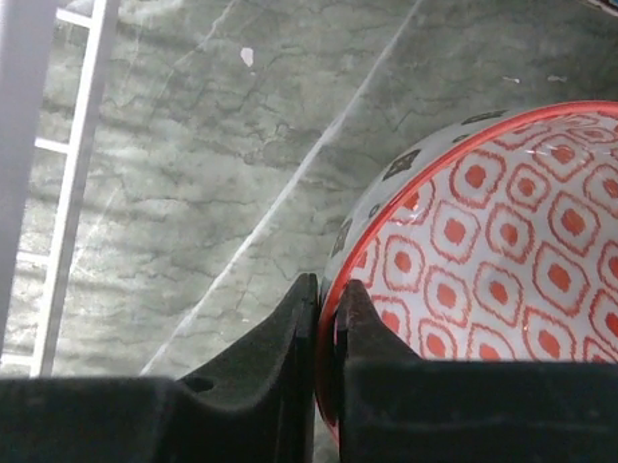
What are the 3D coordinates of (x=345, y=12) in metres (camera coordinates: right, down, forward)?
(0.011, -0.066, 0.157)

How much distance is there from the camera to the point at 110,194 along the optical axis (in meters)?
0.166

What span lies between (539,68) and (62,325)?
180 millimetres

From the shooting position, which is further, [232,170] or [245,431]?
[232,170]

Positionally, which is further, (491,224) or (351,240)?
(491,224)

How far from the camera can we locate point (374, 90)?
16.6cm

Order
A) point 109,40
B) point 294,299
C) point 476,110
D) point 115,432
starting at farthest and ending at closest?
point 476,110 → point 109,40 → point 294,299 → point 115,432

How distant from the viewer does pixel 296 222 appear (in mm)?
178

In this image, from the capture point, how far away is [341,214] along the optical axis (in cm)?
17.9

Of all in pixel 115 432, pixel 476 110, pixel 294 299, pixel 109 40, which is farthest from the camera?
pixel 476 110

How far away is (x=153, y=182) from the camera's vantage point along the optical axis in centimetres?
16.7

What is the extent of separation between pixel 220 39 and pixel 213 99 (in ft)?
0.057

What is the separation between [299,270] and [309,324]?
76 mm

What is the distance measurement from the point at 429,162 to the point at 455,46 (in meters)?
0.063

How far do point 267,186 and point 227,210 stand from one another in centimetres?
1.5

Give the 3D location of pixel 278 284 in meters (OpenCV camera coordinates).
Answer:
(-0.010, 0.018, 0.184)

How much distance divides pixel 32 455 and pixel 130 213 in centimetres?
14.4

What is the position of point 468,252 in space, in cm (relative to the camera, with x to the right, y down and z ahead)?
(5.3, 0.7, 17.0)

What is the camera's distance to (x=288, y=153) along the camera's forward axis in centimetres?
16.9

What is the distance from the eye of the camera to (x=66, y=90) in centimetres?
15.5

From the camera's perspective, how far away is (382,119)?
17.0 cm

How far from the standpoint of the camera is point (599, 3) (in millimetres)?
104

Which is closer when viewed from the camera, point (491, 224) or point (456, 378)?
point (456, 378)
